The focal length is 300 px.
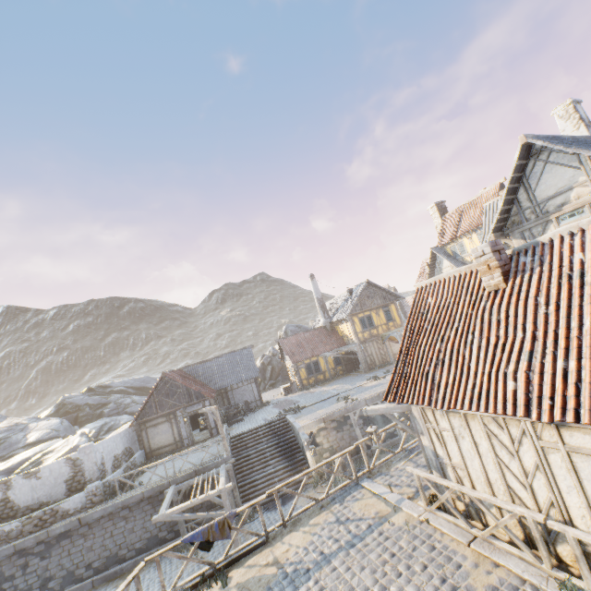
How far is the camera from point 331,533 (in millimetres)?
8383

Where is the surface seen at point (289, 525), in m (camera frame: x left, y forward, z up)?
(0.19, 9.31, -7.26)

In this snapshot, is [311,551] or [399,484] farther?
[399,484]

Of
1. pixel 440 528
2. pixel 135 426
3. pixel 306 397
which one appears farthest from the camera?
pixel 306 397

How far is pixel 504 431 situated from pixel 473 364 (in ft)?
4.93

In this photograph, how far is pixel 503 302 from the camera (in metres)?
7.08

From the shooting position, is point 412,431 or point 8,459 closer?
point 412,431

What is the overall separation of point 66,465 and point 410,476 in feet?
61.4

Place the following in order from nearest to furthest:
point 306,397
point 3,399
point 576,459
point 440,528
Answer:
1. point 576,459
2. point 440,528
3. point 306,397
4. point 3,399

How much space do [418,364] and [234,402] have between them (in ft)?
79.9

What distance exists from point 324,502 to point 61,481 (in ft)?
53.1

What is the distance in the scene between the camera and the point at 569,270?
19.9 ft

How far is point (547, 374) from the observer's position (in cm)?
543

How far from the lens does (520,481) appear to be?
229 inches

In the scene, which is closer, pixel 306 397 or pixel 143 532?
pixel 143 532

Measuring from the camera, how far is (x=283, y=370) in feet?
130

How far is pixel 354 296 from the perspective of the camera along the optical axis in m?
31.4

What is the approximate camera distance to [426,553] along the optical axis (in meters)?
6.76

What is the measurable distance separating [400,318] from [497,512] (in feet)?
86.7

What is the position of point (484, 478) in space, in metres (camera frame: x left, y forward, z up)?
(-4.18, 6.55, -4.06)

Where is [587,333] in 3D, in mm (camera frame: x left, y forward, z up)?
(-5096, 5152, -668)

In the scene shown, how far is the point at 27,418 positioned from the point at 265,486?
27.7m

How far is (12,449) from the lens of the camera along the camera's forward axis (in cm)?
2469
